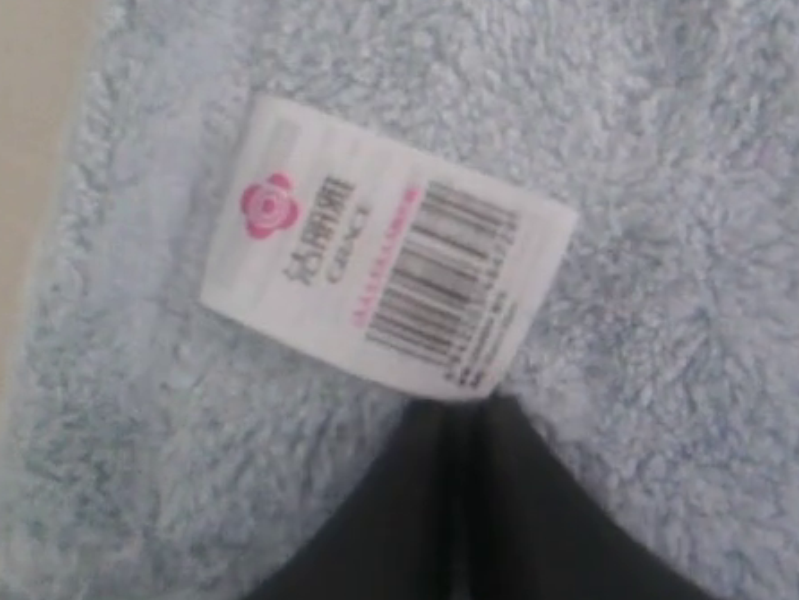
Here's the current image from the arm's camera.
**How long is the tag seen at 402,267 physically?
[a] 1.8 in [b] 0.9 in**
a

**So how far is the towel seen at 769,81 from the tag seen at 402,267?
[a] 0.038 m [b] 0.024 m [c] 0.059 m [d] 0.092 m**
c

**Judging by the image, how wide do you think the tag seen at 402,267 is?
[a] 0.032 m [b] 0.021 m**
a

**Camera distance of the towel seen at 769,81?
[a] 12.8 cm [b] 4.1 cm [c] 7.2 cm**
a

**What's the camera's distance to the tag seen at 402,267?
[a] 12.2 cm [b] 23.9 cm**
a

